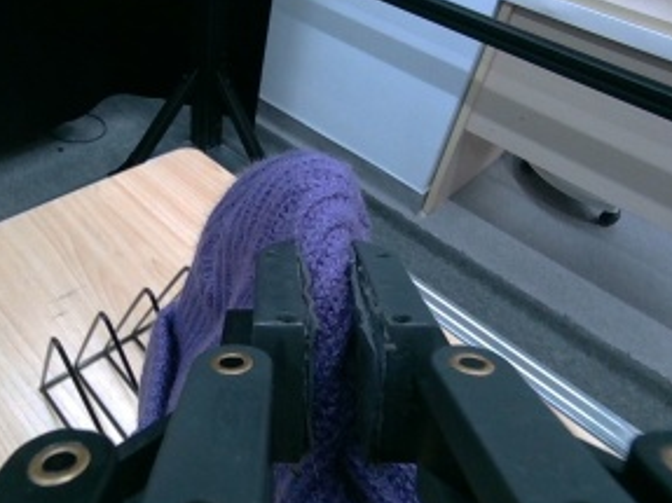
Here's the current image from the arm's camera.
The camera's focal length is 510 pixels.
Input: For my depth test, please say which of the spot at pixel (232, 104) and the spot at pixel (581, 120) is the farther object.
Output: The spot at pixel (232, 104).
Input: Is the spot at pixel (481, 242) farther from the camera than the spot at pixel (532, 29), or is it the other way around?
Output: The spot at pixel (481, 242).
Input: So which is further, the spot at pixel (258, 24) or the spot at pixel (600, 232)?
Output: The spot at pixel (600, 232).
